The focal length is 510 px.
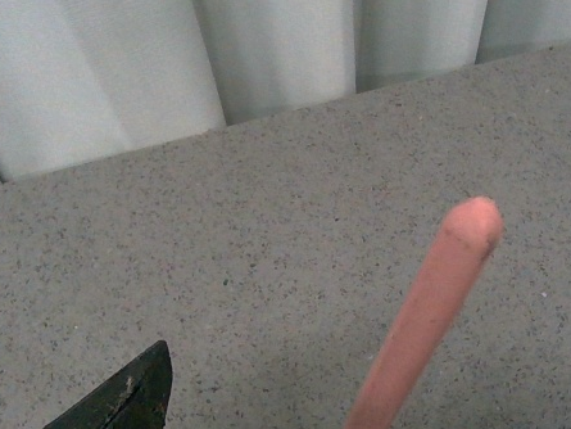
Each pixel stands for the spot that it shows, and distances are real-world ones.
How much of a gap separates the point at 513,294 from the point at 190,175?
22.8 cm

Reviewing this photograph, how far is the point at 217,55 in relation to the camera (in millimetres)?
398

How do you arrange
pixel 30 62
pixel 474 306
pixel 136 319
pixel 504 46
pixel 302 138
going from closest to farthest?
pixel 474 306
pixel 136 319
pixel 30 62
pixel 302 138
pixel 504 46

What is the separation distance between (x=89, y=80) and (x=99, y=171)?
0.07 meters

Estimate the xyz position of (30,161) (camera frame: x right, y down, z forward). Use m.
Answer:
(-0.187, -0.039, 0.394)

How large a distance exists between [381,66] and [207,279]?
26.1cm

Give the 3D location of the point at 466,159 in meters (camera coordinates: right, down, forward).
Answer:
(0.127, -0.038, 0.350)

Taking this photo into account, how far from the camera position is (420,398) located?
0.834ft

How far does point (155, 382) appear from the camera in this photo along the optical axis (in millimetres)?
92

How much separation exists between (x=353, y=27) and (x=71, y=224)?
0.24 m

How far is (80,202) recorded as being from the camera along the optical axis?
36.4 centimetres

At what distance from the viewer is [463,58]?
0.42 metres

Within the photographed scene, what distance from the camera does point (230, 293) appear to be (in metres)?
0.31

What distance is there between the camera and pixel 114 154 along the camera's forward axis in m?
0.39

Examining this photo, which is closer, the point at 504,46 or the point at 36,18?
the point at 36,18

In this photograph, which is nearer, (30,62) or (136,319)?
(136,319)

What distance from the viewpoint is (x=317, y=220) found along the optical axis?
33.2cm

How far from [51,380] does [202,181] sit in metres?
0.15

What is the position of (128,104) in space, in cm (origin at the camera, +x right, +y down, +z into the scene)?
(-10.6, -7.5, 36.3)

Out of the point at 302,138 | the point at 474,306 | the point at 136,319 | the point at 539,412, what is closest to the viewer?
the point at 539,412

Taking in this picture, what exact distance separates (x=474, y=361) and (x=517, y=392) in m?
0.03

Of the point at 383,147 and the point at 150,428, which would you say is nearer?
the point at 150,428

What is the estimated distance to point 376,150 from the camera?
14.34 inches
